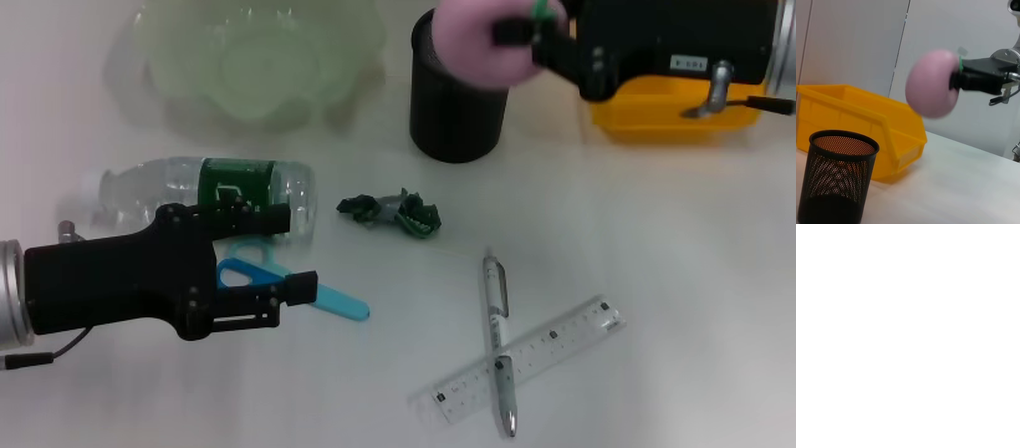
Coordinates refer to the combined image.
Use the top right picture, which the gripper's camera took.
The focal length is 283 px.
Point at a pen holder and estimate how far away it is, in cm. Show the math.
Position in the image: (837, 177)
Edges: (804, 174), (869, 184)
Size in pixels = sqrt((869 - 804)^2 + (184 - 174)^2) = 66 px
True size ≈ 7.7 cm
Depth = focal length * true size / size in pixels = 283 * 7.7 / 66 = 33.0 cm
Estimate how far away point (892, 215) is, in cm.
41.1
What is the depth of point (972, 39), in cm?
84.2
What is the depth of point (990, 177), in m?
0.64
